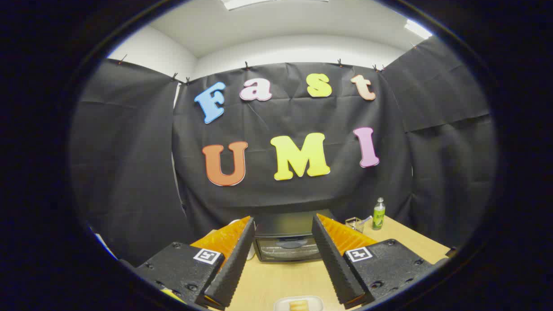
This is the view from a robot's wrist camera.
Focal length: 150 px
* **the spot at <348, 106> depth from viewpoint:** 91.5 cm
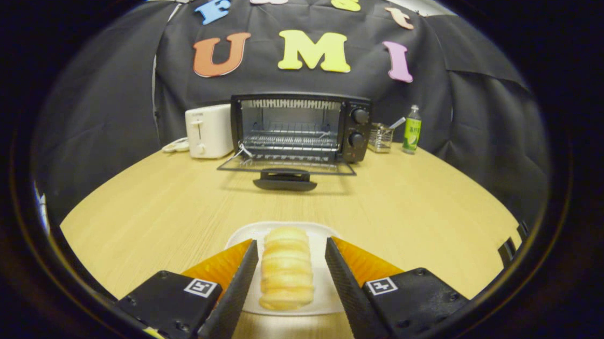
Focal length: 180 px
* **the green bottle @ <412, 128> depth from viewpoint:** 50.2 cm
